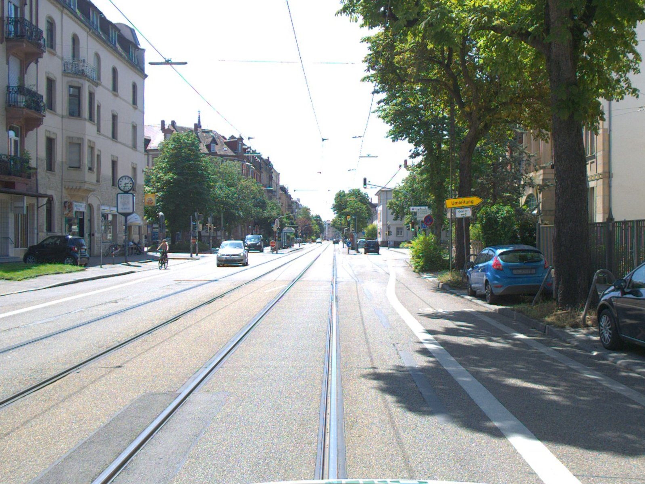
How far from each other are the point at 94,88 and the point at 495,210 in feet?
88.9

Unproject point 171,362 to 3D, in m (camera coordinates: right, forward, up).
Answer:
(-1.83, 7.96, -1.40)

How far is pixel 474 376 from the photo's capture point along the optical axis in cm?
735

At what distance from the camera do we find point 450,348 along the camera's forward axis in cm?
921

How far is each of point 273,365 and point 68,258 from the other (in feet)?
89.2

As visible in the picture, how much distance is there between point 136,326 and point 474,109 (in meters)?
15.6

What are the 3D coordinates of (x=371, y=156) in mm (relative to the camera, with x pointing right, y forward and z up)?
(4456, 58305, 7304)

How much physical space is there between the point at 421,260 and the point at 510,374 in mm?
26165

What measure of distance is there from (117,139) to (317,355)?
47.1 metres

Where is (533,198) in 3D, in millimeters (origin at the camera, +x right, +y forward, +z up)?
(13936, 42620, 2759)

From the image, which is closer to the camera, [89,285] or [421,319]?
[421,319]

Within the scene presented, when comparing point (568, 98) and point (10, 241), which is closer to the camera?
point (568, 98)

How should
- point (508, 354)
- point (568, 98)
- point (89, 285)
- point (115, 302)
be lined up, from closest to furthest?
point (508, 354), point (568, 98), point (115, 302), point (89, 285)

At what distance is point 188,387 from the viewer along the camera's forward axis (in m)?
6.77

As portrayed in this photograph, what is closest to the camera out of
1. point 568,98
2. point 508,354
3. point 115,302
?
point 508,354

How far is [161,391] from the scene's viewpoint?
258 inches

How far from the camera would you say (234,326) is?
11.2 metres

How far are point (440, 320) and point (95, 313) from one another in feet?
22.9

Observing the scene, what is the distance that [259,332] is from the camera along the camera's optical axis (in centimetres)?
1067

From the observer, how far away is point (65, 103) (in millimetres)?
41282

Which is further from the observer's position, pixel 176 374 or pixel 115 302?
pixel 115 302

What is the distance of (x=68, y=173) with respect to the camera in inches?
1633

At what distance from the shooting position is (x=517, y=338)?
10.7 m
